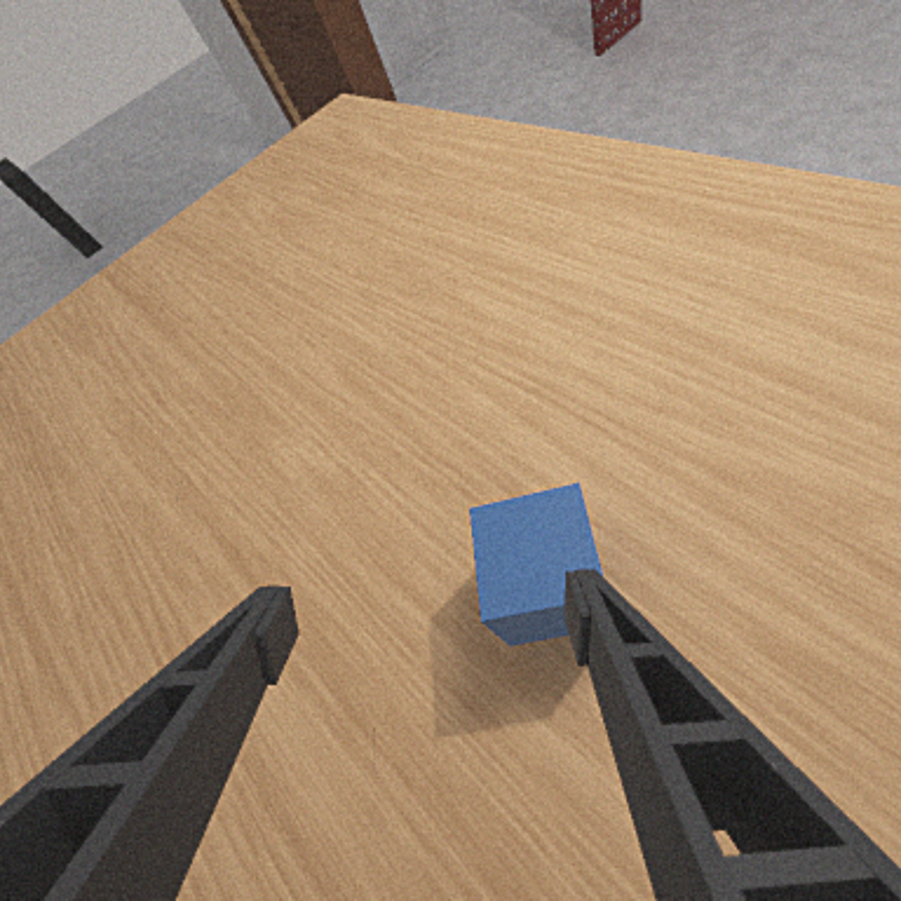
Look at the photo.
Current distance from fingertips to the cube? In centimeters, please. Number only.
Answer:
8.8
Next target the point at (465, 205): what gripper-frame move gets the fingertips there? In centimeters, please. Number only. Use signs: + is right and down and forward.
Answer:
1.2, -12.5, 38.2
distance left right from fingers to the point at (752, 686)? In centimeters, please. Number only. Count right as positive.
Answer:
12.0
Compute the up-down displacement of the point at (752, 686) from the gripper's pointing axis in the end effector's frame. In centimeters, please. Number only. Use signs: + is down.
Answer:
8.4
